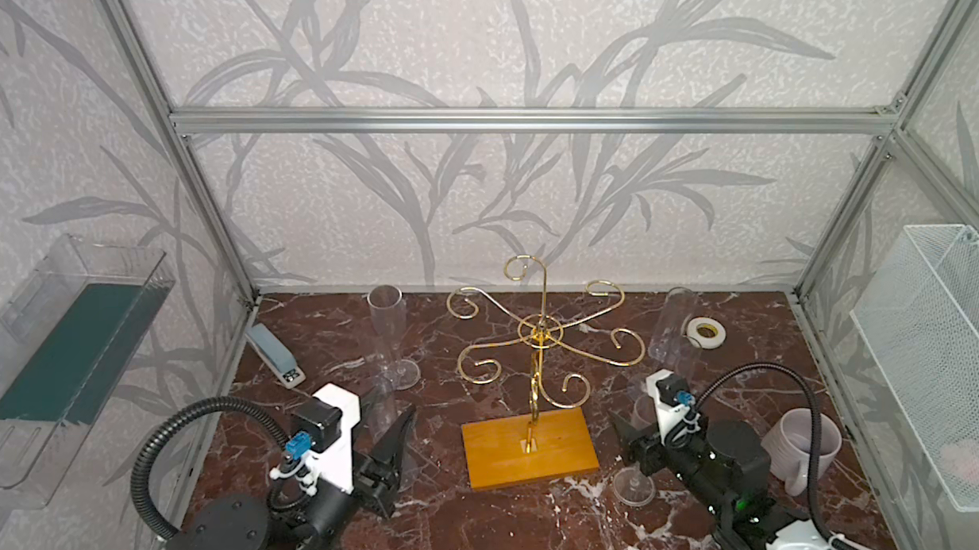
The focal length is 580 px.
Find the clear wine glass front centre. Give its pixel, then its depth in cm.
(668, 348), 100.1 cm
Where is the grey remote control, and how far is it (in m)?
(282, 364), 1.060 m
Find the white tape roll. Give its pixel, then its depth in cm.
(714, 343), 115.1 cm
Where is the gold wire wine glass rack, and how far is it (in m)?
(476, 367), 1.108 m
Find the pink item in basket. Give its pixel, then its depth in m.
(961, 460), 0.753 m
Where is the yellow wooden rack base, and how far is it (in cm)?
(499, 452), 97.7 cm
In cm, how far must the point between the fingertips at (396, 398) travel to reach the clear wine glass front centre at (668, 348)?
57.6
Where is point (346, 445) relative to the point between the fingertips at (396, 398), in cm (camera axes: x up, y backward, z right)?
-2.7, 10.6, -2.1
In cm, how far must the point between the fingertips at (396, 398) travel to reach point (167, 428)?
23.8
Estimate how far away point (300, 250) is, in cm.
120.1
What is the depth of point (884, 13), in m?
0.864
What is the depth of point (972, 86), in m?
0.846
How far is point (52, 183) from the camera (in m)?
0.744
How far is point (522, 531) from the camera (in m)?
0.906
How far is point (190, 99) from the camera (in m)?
0.953
